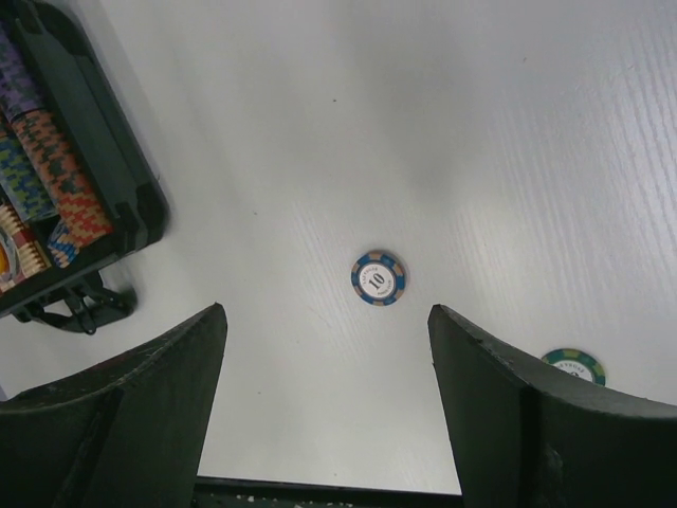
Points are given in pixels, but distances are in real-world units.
Going straight from point (446, 436) to point (656, 429) covers 30.6 cm.
Taking depth into account, point (353, 461) and point (103, 222) are 29.7 cm apart.
As far as I can tell, point (259, 364) is 38.4 cm from the camera.
